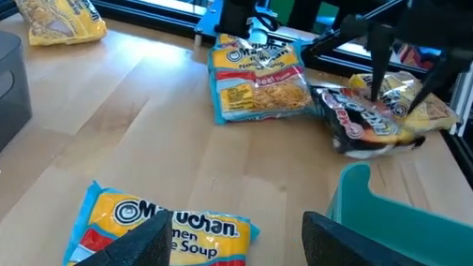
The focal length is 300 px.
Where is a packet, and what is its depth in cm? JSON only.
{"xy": [65, 20], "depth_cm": 46.3}
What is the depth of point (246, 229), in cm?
25.0
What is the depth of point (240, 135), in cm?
37.7
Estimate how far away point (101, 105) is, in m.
0.377
